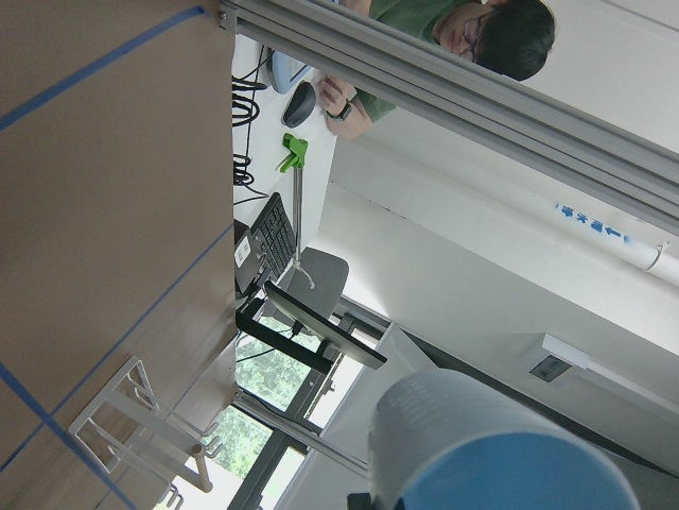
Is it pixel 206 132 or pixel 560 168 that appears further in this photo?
pixel 206 132

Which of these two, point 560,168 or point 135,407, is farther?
point 135,407

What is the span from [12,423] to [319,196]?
1.246m

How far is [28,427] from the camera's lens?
58.4cm

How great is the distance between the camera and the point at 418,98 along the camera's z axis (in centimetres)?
48.8

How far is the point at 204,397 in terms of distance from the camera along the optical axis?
3.946 feet

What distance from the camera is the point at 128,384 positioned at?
767 millimetres

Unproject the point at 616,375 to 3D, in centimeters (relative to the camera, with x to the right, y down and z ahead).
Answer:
(139.9, 59.4, 248.7)

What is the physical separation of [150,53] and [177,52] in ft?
0.136

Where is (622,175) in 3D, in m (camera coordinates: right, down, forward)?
(0.257, -0.075, 0.449)

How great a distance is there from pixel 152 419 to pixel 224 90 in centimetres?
46.1

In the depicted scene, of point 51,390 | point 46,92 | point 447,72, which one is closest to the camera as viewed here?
point 46,92

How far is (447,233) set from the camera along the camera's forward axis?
242.2 centimetres

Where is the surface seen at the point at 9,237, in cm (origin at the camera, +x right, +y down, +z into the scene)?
(-28.5, -1.8, 42.3)

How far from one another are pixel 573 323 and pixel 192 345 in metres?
2.022

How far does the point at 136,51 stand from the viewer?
1.496 feet

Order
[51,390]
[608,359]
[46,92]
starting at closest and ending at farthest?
[46,92]
[51,390]
[608,359]

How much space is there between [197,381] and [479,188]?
190.5 centimetres

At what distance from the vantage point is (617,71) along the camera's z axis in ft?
7.119

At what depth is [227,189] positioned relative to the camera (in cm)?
76.8

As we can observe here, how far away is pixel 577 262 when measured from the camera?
241.8cm

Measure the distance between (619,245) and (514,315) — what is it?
0.595 metres

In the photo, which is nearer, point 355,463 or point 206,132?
point 206,132
